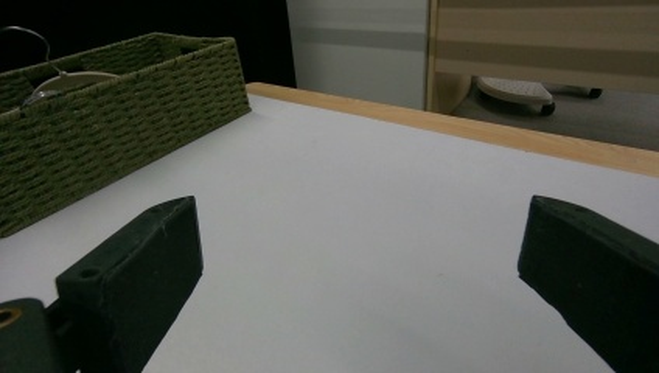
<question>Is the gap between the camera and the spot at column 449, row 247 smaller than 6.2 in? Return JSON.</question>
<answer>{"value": false}</answer>
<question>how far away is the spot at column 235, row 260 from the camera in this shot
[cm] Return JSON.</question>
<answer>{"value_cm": 31}</answer>
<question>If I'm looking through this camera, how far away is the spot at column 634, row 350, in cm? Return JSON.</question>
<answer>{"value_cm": 6}</answer>
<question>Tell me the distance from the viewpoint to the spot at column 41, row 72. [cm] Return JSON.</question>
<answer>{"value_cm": 55}</answer>
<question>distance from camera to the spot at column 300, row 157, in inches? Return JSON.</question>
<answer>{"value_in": 17}</answer>
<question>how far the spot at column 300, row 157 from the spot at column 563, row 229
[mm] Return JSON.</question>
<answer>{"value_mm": 380}</answer>
